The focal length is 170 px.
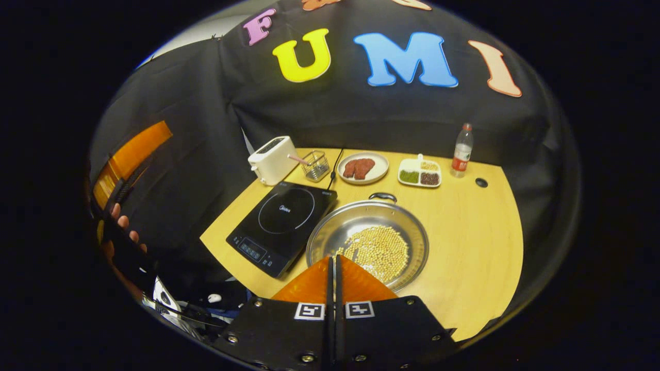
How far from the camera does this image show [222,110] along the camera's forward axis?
0.764 m

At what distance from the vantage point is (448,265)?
0.269 m

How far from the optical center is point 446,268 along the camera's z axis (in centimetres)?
26.5

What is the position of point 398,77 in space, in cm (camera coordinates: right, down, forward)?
(22.8, -43.1, 39.8)

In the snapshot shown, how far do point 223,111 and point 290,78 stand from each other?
1.814 feet

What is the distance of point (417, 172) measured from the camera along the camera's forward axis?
509 mm

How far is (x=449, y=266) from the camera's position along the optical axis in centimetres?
26.4

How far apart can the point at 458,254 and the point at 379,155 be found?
19.04 inches

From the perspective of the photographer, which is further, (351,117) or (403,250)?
(351,117)

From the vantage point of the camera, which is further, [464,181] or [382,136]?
[382,136]

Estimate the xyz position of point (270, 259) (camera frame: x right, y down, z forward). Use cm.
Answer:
(-14.6, 19.5, 35.1)

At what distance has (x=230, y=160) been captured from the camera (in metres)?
0.954

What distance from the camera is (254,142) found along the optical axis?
0.891 meters

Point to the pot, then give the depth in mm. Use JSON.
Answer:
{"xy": [367, 243], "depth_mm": 375}

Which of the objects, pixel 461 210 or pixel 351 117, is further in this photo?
pixel 351 117

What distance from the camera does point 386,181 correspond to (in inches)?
20.81

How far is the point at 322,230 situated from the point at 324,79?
24.62 inches

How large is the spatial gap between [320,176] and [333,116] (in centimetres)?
31.0
